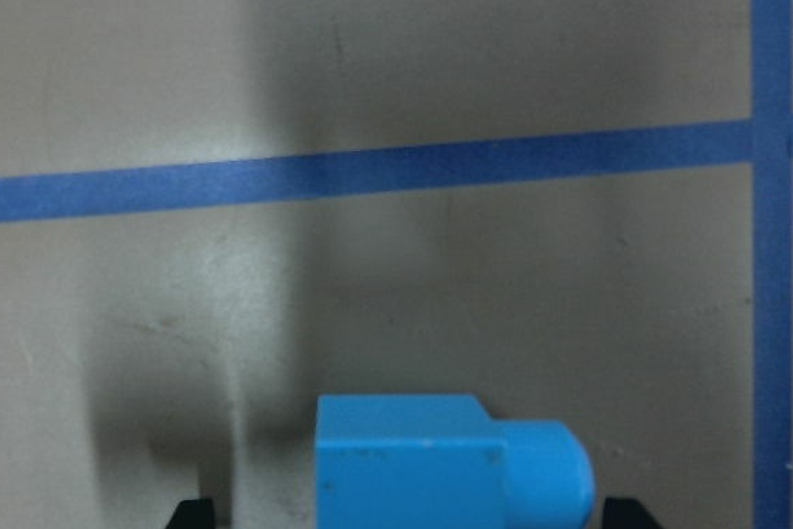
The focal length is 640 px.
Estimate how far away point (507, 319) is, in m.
0.152
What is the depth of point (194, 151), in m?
0.145
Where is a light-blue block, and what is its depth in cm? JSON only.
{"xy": [434, 487], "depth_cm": 12.3}
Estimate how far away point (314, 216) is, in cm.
14.8
